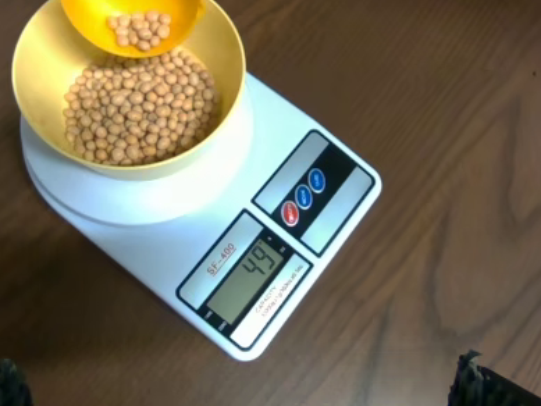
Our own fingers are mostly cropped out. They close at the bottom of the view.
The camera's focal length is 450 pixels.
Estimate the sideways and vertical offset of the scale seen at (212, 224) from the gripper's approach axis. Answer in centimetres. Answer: You'd move 1.8 cm left and 4.5 cm down.
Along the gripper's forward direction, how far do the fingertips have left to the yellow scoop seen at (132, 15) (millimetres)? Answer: Estimated 217 mm.
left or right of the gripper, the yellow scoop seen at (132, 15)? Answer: The answer is left.
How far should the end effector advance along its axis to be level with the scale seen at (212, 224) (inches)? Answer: Something like 7.0 in.
